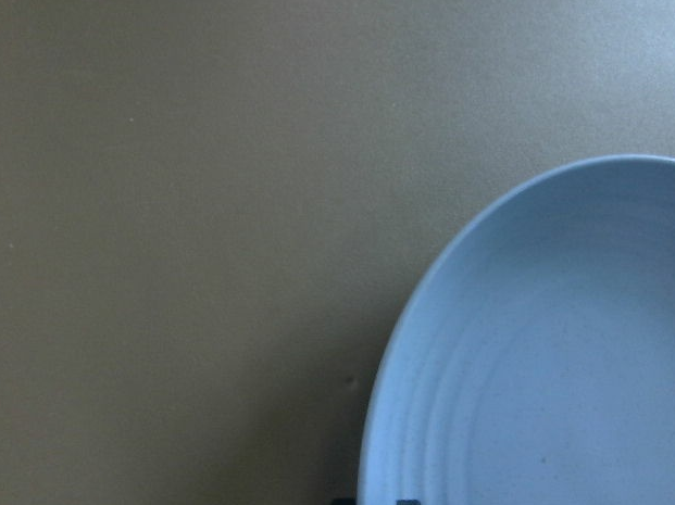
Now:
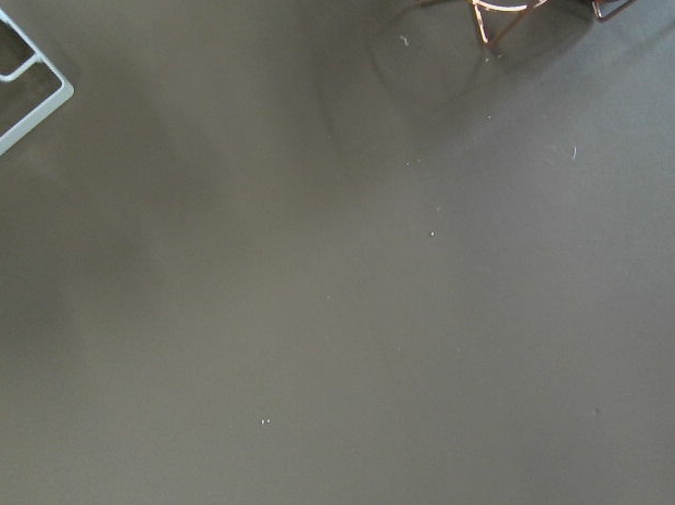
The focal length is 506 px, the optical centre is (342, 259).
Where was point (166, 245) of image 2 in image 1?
out of view
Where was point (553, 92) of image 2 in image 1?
out of view
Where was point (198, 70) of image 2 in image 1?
out of view
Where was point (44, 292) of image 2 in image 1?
out of view
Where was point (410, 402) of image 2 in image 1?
out of view
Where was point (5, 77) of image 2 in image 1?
out of view
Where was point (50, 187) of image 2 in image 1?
out of view
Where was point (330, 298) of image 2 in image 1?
out of view
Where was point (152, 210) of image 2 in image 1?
out of view
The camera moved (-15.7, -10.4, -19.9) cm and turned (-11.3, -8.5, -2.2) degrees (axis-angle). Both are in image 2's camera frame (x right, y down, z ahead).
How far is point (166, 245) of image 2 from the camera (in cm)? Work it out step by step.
In image 1: out of view, so can't triangulate
Depth ≈ 33.8 cm
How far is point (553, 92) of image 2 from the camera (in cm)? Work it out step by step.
In image 1: out of view, so can't triangulate
Depth ≈ 36.7 cm
